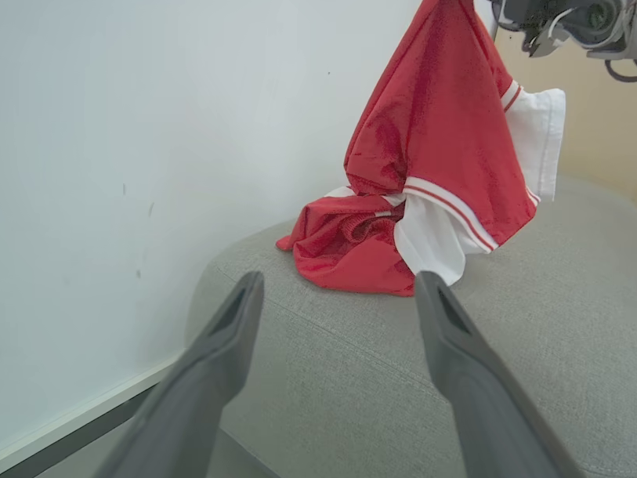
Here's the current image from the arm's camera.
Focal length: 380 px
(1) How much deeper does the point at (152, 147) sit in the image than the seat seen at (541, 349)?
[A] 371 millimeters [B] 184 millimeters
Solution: [B] 184 millimeters
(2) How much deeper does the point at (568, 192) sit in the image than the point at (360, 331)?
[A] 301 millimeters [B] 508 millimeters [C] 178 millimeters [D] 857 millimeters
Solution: [B] 508 millimeters
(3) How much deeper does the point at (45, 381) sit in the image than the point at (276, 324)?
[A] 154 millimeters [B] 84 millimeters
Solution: [B] 84 millimeters
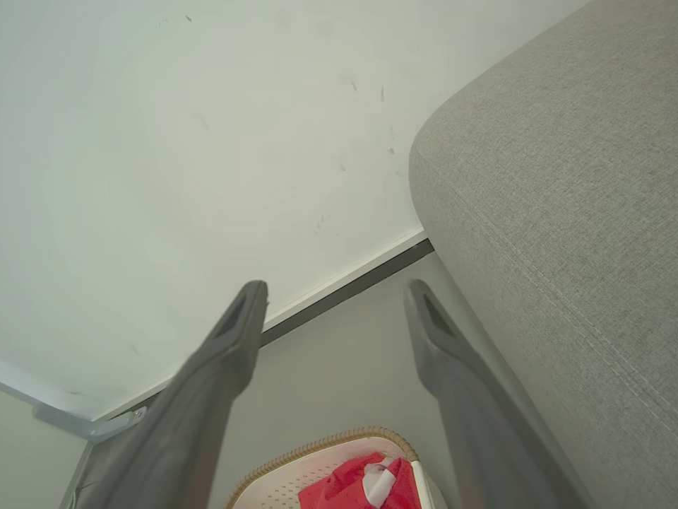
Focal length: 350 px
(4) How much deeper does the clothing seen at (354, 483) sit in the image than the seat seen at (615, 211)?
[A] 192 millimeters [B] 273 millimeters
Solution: [A] 192 millimeters
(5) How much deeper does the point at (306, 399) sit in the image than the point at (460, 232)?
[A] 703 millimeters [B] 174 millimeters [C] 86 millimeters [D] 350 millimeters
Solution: [D] 350 millimeters
